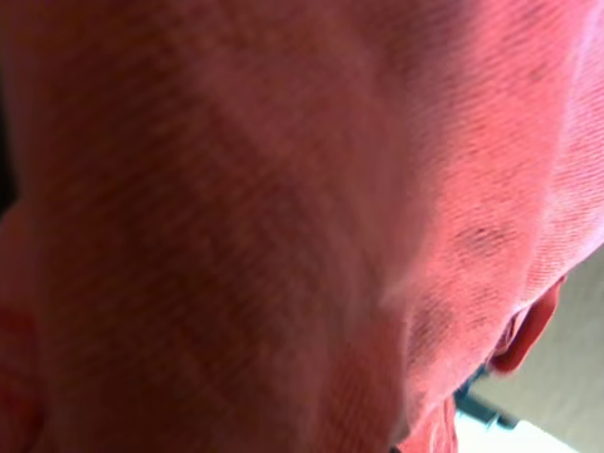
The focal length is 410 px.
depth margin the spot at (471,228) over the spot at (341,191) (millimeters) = 25
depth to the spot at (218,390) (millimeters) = 60
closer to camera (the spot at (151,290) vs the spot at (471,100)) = spot at (151,290)
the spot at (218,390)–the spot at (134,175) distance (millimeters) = 33
